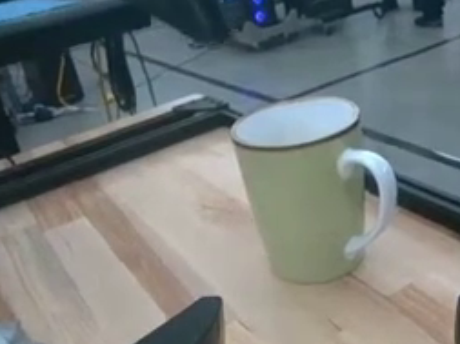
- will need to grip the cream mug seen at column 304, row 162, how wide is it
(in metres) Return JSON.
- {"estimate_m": 0.101}
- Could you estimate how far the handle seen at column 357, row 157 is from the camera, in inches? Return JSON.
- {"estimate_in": 15.5}
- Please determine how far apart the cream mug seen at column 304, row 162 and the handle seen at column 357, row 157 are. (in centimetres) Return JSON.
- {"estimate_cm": 3.5}
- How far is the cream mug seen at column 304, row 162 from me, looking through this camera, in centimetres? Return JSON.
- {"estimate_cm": 38.9}
